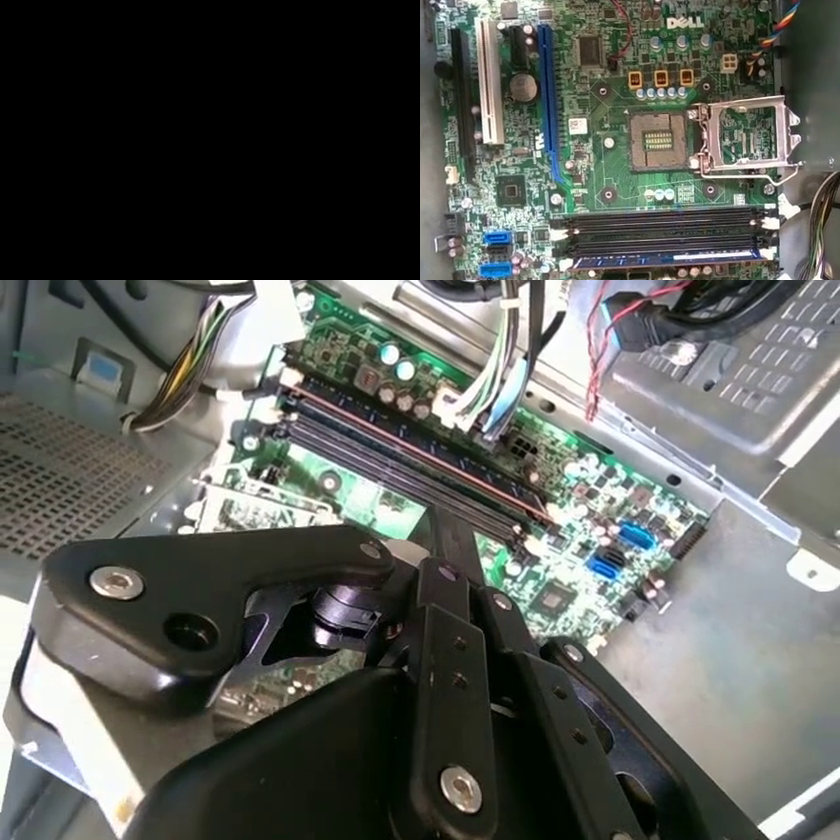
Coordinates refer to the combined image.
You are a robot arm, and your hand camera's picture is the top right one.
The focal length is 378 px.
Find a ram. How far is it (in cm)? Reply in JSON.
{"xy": [666, 259], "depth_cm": 26.4}
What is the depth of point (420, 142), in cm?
25.7
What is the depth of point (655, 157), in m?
0.28
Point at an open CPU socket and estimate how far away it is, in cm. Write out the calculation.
Pixel: (663, 140)
Edges: (657, 111), (659, 171)
Size in pixels = √((659 - 657)² + (171 - 111)²) = 60 px
Actual size ≈ 4.3 cm
Depth = focal length · actual size / size in pixels = 378 · 4.3 / 60 = 27.1 cm
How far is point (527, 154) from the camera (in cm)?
27.7
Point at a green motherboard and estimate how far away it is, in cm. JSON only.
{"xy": [607, 93], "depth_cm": 27.4}
